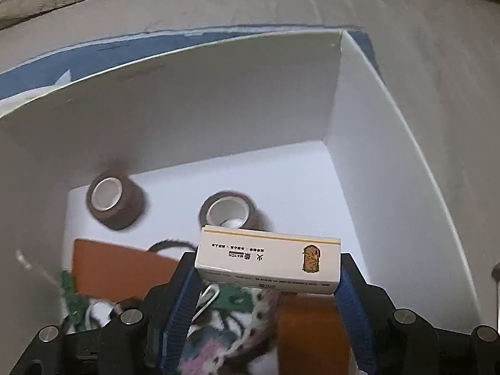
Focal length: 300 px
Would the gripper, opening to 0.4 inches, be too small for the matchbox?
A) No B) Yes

B)

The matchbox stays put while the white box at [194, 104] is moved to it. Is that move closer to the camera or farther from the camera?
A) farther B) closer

B)

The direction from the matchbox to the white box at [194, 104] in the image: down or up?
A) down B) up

B)

